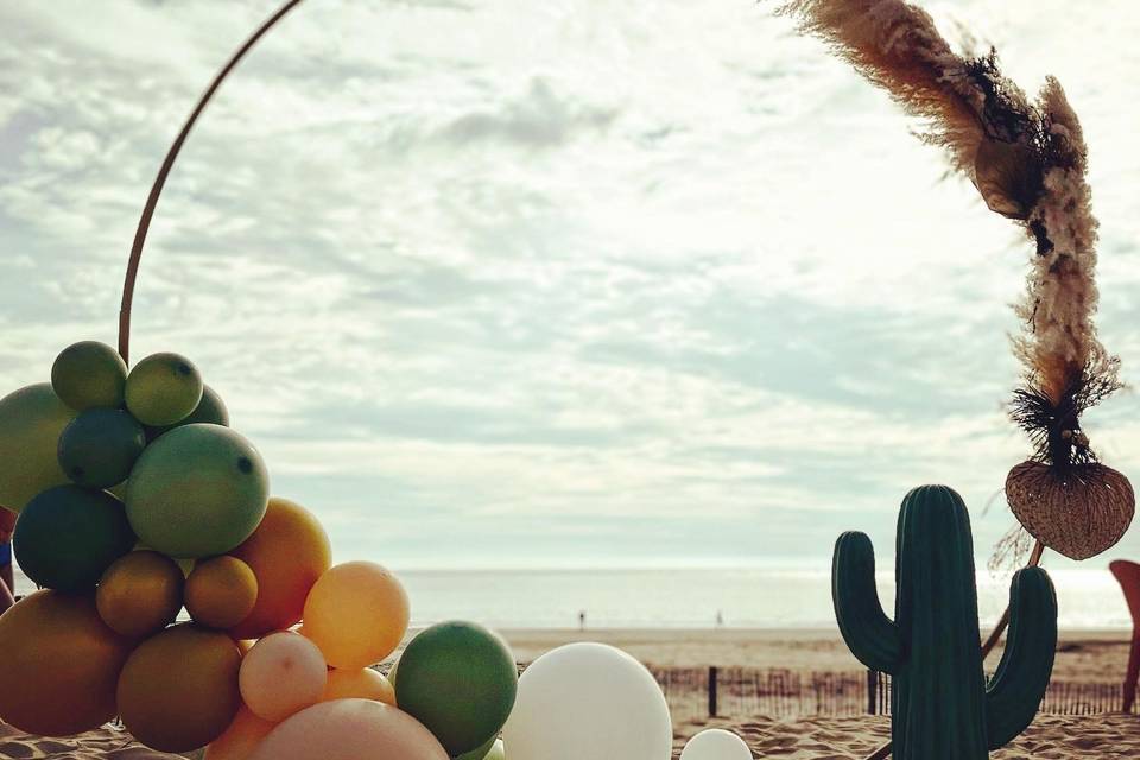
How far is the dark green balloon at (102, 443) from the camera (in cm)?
377.1
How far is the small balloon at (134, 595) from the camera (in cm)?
366.0
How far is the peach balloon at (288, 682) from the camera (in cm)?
358.6
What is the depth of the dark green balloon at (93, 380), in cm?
392.6
